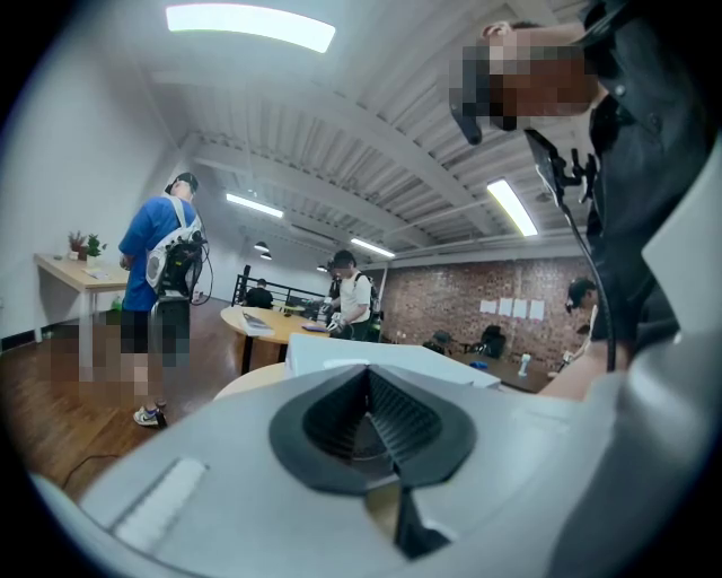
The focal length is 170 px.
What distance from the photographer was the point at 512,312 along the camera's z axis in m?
2.191

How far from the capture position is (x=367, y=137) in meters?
1.335

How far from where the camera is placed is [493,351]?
2.089 metres

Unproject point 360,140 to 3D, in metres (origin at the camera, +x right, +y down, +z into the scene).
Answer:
(-0.008, -1.694, 1.683)

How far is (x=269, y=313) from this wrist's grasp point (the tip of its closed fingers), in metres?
1.819

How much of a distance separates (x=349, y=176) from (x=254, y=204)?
1.808m

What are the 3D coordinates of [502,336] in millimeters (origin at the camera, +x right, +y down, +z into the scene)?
(2156, 830, 2096)

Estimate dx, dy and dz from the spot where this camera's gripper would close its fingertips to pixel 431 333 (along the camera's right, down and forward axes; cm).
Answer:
(153.7, 106.7, 339.2)

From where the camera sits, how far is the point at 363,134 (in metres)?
1.313

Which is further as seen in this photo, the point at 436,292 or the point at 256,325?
the point at 436,292

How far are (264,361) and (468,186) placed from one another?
3.475m

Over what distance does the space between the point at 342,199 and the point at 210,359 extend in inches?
119.01

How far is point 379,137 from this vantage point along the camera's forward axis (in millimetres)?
1324

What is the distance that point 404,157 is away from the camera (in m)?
1.489

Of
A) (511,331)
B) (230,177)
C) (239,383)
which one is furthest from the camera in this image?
(230,177)

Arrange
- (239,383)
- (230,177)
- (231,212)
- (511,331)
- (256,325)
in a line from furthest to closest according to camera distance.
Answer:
(231,212)
(230,177)
(511,331)
(256,325)
(239,383)

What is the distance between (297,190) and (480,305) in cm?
372.6

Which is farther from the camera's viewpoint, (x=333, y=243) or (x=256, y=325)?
(x=333, y=243)

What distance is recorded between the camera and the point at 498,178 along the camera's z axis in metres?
1.102

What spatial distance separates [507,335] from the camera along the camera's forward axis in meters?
2.173

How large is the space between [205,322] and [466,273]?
5150mm

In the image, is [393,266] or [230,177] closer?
[230,177]

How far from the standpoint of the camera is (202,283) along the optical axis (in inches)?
139.19

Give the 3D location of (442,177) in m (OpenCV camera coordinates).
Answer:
(0.979, -1.259, 1.742)

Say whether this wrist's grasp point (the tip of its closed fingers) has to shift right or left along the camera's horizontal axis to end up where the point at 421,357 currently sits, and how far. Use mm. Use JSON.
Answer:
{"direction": "right", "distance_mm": 157}

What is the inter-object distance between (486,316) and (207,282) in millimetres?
6457

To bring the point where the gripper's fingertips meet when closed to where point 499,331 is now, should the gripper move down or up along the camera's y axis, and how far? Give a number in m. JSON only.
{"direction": "down", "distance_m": 0.713}
